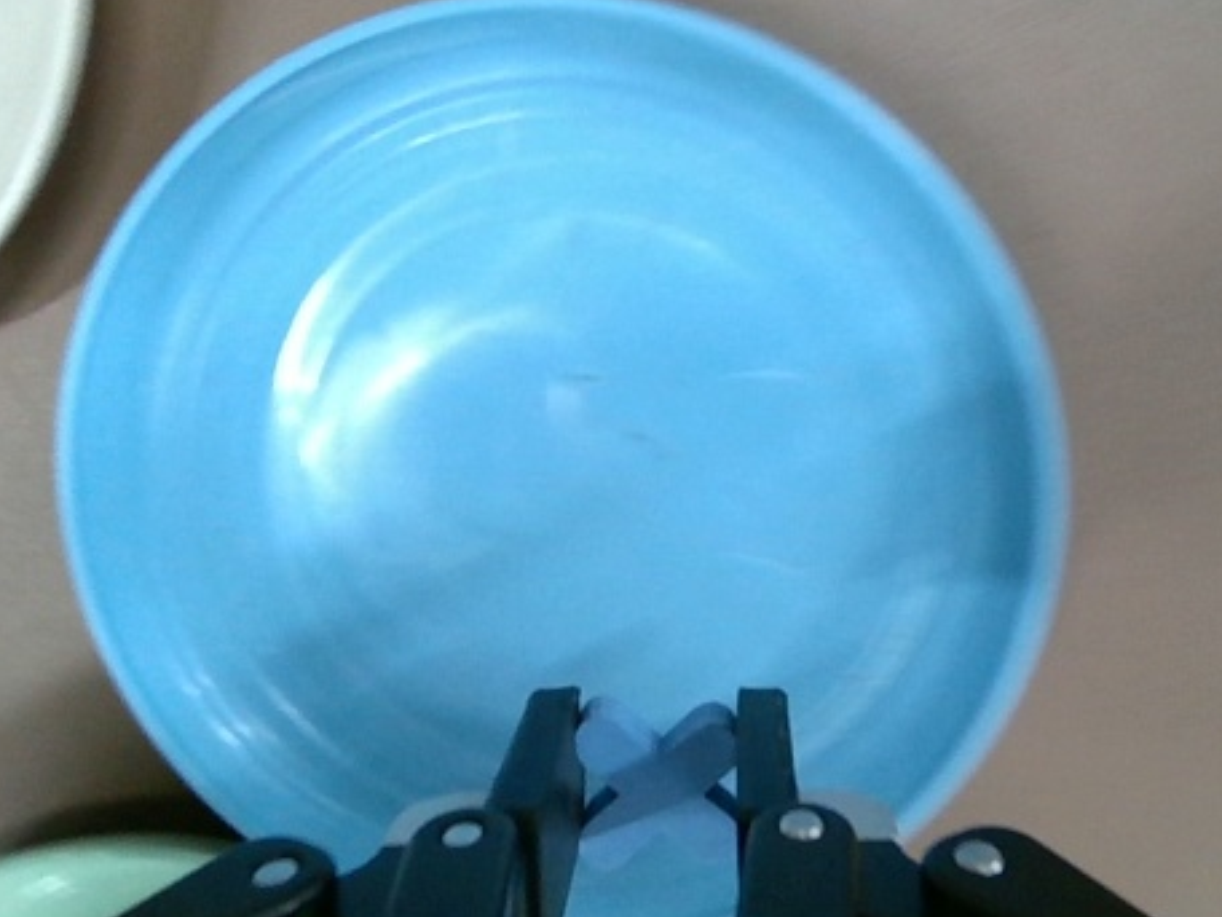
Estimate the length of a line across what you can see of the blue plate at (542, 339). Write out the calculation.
Physical size ≈ 19.4 cm
Edges: (59, 452), (1054, 386)
Size in the image = √((1054 - 59)² + (452 - 386)²) = 997 px
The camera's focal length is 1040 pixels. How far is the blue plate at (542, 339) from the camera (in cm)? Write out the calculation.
Distance = focal length · physical size / size in the image = 1040 · 19.4 / 997 = 20.2 cm
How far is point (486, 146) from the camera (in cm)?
20.8
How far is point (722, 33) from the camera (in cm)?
18.4
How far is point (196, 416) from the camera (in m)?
0.21
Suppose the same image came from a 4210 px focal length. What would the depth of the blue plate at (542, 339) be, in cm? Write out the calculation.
Distance = focal length · physical size / size in the image = 4210 · 19.4 / 997 = 81.9 cm
